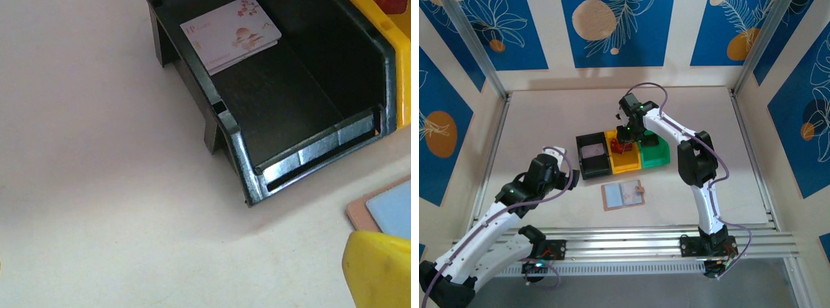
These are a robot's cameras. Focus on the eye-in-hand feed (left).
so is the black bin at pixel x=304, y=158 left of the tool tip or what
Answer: No
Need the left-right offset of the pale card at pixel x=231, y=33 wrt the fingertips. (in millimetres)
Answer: Looks like 57 millimetres to the right.
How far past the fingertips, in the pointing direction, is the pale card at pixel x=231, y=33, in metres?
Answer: The pale card at pixel x=231, y=33: 0.24 metres.
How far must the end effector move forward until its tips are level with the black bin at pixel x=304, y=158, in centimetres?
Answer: 13 centimetres forward.
